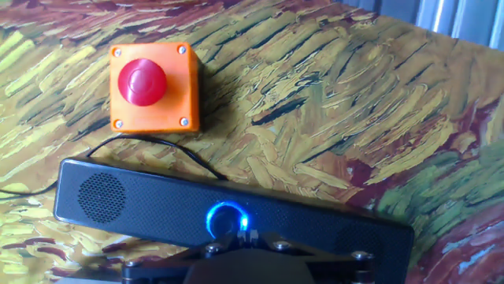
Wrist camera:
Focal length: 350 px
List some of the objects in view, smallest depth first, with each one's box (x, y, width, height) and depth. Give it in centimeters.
- orange emergency stop button: [110, 43, 90, 90]; 29.3 cm
- black soundbar speaker: [54, 158, 360, 126]; 31.9 cm
- black cable: [86, 134, 142, 47]; 37.0 cm

